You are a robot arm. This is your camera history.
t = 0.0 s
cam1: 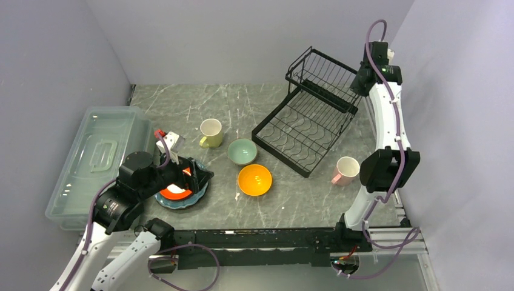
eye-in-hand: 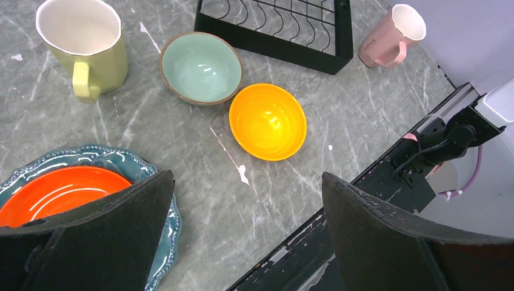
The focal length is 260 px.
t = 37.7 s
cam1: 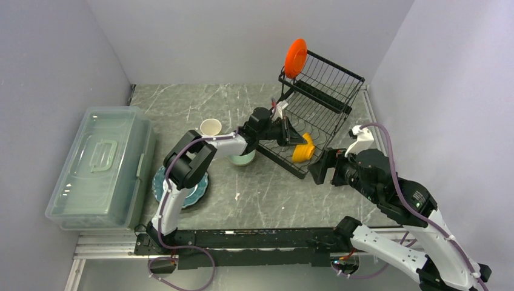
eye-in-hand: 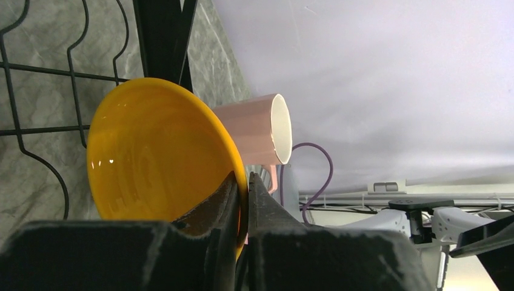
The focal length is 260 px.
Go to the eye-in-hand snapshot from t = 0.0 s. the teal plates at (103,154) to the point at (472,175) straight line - 28.4 in
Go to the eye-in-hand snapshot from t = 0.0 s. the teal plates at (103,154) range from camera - 12.7 in
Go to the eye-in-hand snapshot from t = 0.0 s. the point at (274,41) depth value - 17.3 in
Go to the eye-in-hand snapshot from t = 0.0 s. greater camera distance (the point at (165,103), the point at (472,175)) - the point at (472,175)
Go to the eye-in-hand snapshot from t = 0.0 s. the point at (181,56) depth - 15.5 in
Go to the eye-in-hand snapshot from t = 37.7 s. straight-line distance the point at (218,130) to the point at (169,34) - 5.4 in
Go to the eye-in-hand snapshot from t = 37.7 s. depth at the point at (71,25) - 7.9 in
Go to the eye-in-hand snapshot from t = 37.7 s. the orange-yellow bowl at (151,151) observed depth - 6.9 in
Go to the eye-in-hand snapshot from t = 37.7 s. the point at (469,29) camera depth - 16.6 in
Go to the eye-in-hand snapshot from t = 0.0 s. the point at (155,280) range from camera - 11.8 in
